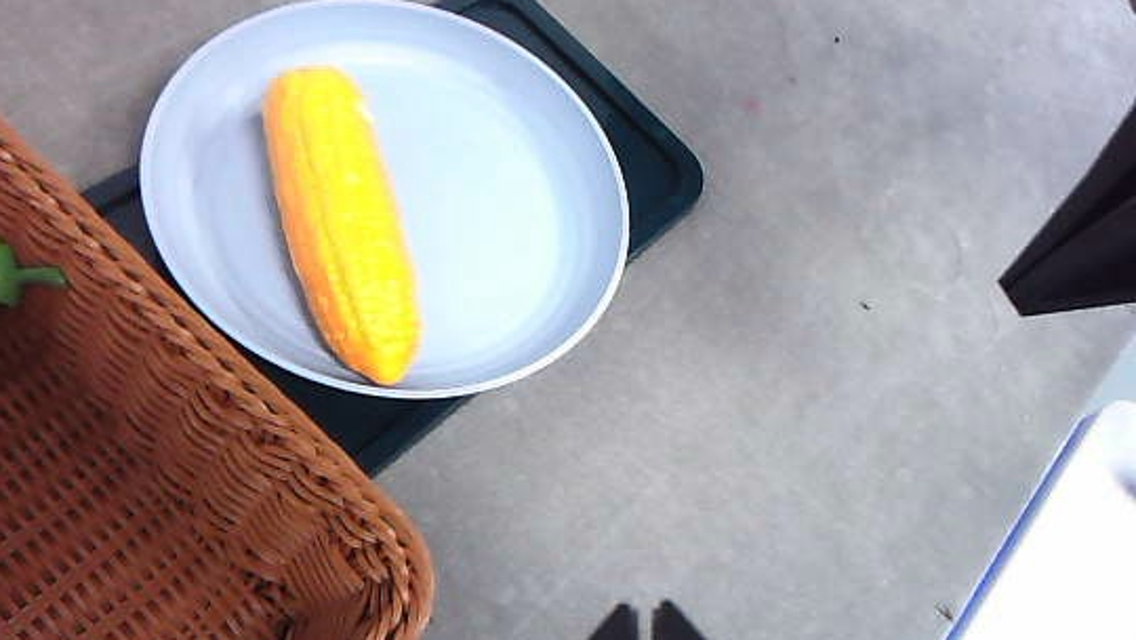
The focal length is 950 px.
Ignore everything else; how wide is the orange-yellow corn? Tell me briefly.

In reality, the orange-yellow corn is 4.5cm wide.

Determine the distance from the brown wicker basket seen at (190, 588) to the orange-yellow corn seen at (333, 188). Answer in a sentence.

The direct distance between the brown wicker basket seen at (190, 588) and the orange-yellow corn seen at (333, 188) works out to 16.4cm.

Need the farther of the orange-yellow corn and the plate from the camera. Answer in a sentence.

Of the orange-yellow corn and the plate, the one with the larger depth is the plate.

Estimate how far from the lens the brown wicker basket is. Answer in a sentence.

From where the picture was taken, the brown wicker basket is about 34.0cm away.

